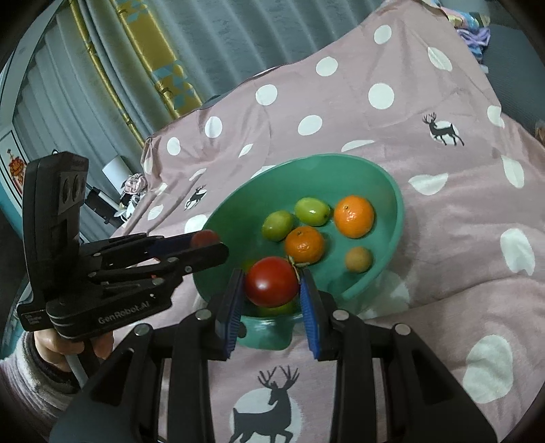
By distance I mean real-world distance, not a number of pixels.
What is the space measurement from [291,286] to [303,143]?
16.51 inches

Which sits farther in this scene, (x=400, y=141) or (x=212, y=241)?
(x=400, y=141)

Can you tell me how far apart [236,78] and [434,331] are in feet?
3.749

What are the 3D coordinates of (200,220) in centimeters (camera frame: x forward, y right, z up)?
(36.5, -13.4, 0.4)

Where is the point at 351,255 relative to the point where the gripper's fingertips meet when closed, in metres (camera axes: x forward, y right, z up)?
(0.061, 0.074, 0.005)

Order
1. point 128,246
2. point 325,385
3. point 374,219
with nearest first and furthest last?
point 325,385, point 128,246, point 374,219

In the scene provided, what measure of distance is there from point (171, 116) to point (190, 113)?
0.561m

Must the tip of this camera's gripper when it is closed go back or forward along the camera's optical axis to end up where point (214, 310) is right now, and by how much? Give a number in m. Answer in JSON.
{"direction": "back", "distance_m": 0.047}

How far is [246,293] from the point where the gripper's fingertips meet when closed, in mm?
25

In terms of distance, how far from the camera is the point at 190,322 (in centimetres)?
7.0

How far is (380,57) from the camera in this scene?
34.2 centimetres

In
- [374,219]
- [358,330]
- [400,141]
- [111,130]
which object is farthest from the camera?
[111,130]

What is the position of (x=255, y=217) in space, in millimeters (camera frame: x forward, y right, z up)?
(280, -24, 7)

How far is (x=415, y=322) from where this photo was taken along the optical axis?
0.127m

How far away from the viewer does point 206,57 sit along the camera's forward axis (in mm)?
765

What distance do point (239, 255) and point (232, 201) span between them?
69 mm

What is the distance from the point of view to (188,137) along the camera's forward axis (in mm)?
646

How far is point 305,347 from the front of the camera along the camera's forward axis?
157mm

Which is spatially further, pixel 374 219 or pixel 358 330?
pixel 374 219

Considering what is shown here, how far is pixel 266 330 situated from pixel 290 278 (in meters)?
0.036

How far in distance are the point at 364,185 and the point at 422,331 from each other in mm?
156

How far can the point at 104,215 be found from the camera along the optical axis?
3.927 feet

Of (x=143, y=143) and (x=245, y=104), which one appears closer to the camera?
(x=245, y=104)

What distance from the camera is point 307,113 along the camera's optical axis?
499mm

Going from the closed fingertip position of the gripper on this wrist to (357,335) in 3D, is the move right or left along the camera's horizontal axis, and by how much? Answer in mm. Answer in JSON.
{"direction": "right", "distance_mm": 29}

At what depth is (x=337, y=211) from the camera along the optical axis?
0.218 meters

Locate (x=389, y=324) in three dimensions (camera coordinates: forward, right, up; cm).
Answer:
(13.8, 9.5, -8.4)
